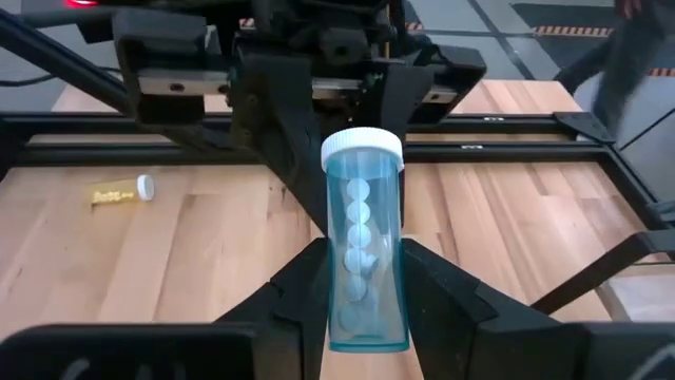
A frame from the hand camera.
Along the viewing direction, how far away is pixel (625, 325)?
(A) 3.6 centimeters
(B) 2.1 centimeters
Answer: (A) 3.6 centimeters
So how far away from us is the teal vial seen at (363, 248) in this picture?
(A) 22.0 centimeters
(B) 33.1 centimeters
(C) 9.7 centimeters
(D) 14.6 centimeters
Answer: (C) 9.7 centimeters
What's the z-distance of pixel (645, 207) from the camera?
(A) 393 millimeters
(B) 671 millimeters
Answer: (A) 393 millimeters
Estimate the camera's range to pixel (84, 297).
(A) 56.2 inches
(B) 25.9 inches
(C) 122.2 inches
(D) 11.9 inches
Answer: (D) 11.9 inches
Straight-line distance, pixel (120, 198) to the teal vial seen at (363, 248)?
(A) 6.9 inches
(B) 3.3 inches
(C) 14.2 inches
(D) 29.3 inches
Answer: (C) 14.2 inches
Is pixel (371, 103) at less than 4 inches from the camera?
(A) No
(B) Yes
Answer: (A) No
